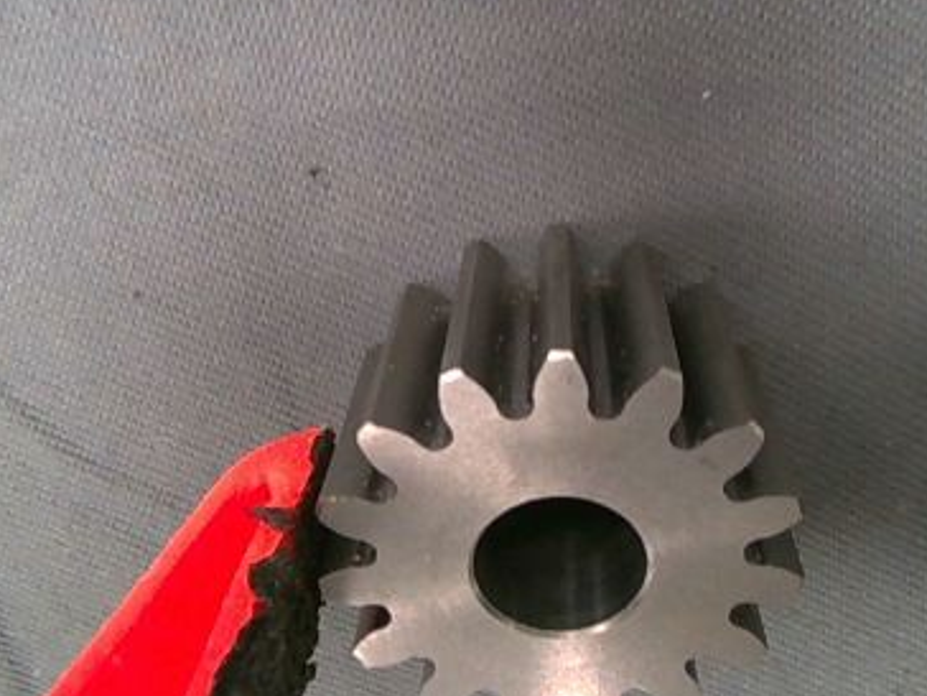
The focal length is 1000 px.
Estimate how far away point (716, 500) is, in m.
0.08
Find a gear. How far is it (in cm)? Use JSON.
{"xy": [566, 539], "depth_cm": 9.4}
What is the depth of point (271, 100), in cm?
9.5
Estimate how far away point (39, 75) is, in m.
0.09
